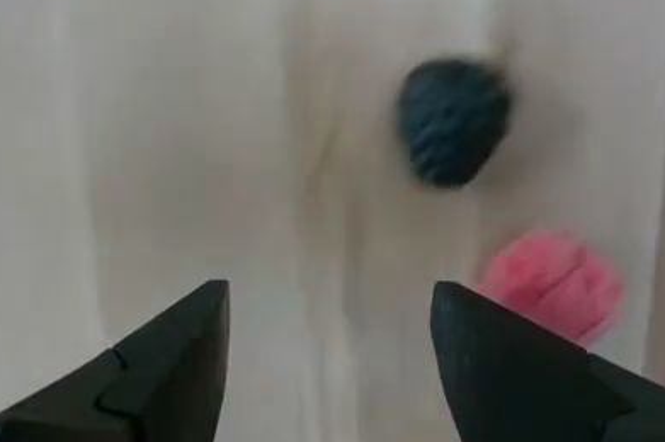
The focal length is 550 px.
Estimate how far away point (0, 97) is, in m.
0.120
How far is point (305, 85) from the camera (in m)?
0.121
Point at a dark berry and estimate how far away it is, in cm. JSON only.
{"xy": [456, 121], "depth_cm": 10.9}
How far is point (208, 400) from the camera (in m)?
0.084
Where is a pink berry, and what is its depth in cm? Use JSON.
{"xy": [551, 286], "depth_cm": 12.0}
